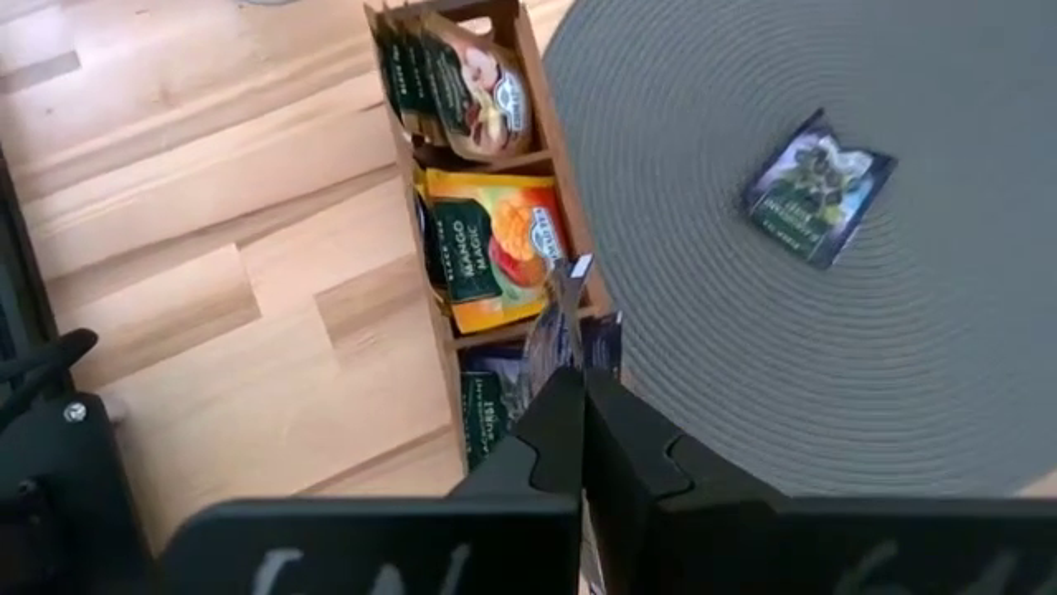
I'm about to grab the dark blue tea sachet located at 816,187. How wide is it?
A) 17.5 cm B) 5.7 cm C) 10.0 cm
B
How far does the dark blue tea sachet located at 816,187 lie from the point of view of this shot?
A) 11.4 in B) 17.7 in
A
